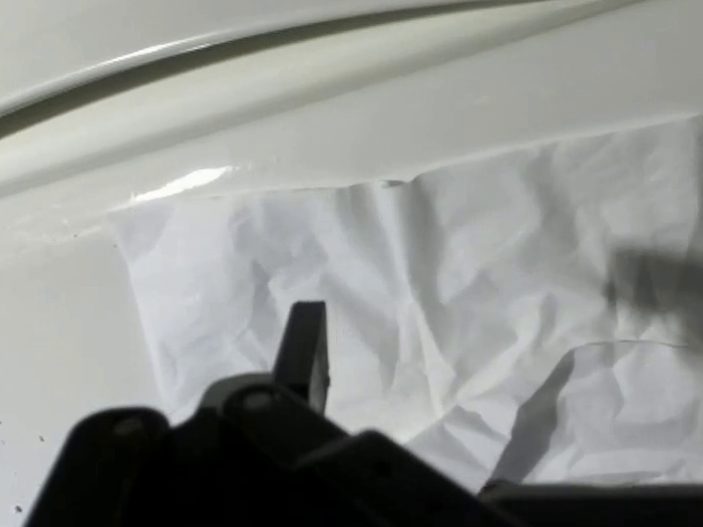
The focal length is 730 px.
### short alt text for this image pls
Black gripper over wrinkled white sheet

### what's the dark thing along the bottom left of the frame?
It looks like part of the black gripper that the camera is mounted with.

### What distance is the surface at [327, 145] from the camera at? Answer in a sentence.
The z-distance from the camera to the surface at [327, 145] is 9.8 inches.

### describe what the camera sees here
A black gripper reaches over a wrinkled white sheet, possibly paper or cloth, lying on a glossy off-white surface with a curved ridge and a dark gap near the top.

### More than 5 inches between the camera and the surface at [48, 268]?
yes

